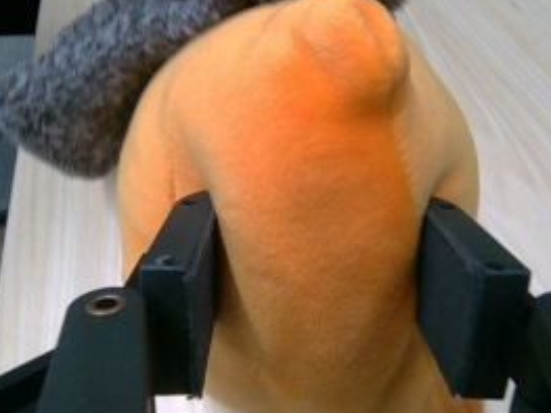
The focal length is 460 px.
Which is at less depth: pixel column 78, row 74 or pixel column 344, row 405?
pixel column 344, row 405
Tell me: pixel column 543, row 265 or pixel column 271, row 325, which is nearer the camera?
pixel column 271, row 325
closest to cam between pixel column 420, row 367 and pixel column 15, row 376?
pixel column 15, row 376
What's the depth to pixel column 28, row 42, in centimeters? Leave out the unit.
147.1
